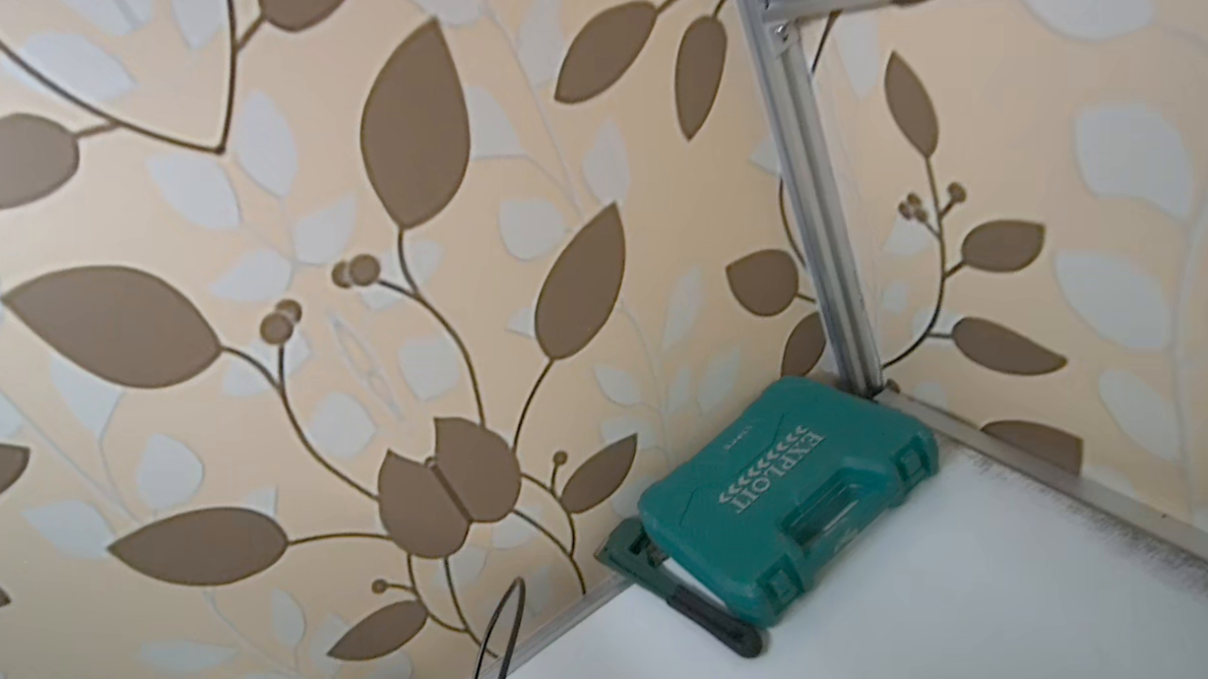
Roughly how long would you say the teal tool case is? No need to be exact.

0.24 metres

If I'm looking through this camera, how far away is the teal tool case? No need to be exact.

0.64 metres

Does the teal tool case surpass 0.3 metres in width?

no

